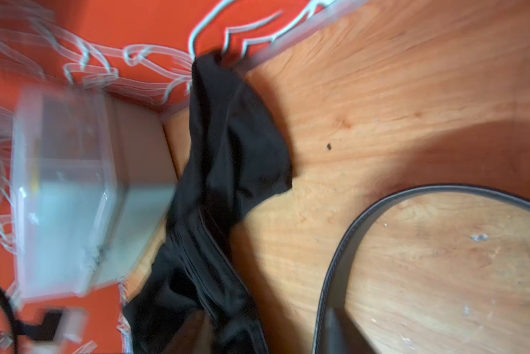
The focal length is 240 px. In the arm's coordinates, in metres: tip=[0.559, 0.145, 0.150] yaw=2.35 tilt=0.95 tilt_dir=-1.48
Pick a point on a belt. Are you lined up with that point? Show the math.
Belt: pixel (436, 190)
Going straight down, the gripper lands at: (397, 270)
Gap right in the picture ≈ 0.027 m
Gap up in the picture ≈ 0.055 m
Picture right, in the arm's axes = (cos(yaw), sin(yaw)) = (cos(2.35), sin(2.35)) = (-0.703, 0.711)
Picture up, in the arm's axes = (-sin(yaw), cos(yaw)) = (-0.711, -0.703)
Move = gap right × picture right + gap up × picture up = 0.027 × (-0.703, 0.711) + 0.055 × (-0.711, -0.703) = (-0.058, -0.019) m
Target = tip + move = (0.559, 0.145) + (-0.058, -0.019) = (0.501, 0.126) m
Distance to move = √((-0.058)² + (-0.019)²) = 0.061 m
Lined up (within 0.02 m)? 0.061 ≥ 0.02, so no
